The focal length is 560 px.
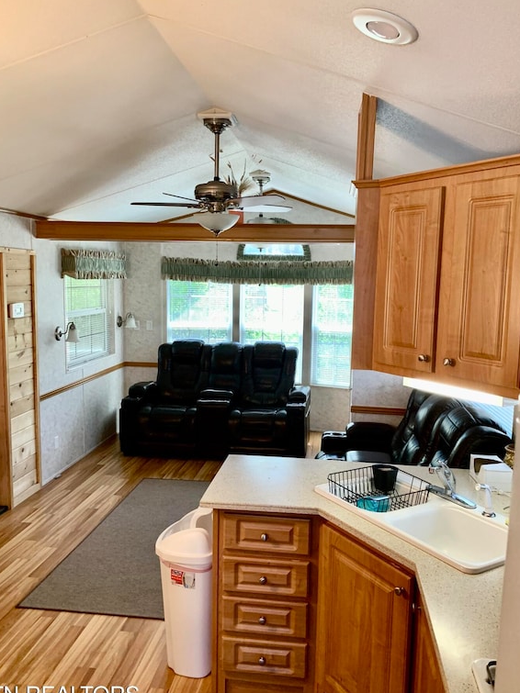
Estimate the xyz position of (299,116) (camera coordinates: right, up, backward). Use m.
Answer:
(0.21, 1.27, -3.08)

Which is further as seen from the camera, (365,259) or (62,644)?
(62,644)

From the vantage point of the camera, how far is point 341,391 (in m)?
7.08

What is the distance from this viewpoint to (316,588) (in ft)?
7.98

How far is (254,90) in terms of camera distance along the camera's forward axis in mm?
2950

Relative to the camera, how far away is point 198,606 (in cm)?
262

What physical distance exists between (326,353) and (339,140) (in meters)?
4.14

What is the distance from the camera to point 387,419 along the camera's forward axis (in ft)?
16.7

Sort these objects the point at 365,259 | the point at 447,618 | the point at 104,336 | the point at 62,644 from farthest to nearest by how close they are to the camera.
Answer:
the point at 104,336
the point at 62,644
the point at 365,259
the point at 447,618

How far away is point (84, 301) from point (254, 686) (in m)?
4.64

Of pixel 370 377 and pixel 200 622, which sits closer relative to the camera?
pixel 200 622

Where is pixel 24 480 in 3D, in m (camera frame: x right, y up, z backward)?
(-2.02, -1.15, -4.88)

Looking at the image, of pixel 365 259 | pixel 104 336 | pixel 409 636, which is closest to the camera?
pixel 409 636

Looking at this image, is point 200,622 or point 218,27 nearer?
point 218,27

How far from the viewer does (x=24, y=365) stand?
4.85m

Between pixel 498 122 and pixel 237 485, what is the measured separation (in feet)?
5.97

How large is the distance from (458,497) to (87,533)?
2974mm

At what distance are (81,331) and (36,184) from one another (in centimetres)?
233

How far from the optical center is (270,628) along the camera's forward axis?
249 centimetres

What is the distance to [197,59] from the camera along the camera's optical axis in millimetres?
2759

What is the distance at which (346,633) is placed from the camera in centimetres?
222

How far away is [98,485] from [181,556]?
2972 mm

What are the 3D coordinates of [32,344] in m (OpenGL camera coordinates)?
(-1.99, 0.02, -4.98)
